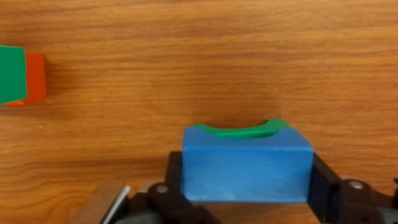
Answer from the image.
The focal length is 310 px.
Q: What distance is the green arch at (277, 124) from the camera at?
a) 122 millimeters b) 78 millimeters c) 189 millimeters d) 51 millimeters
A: c) 189 millimeters
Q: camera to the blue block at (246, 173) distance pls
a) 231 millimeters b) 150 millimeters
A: b) 150 millimeters
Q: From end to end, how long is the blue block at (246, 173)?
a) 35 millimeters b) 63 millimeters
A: b) 63 millimeters
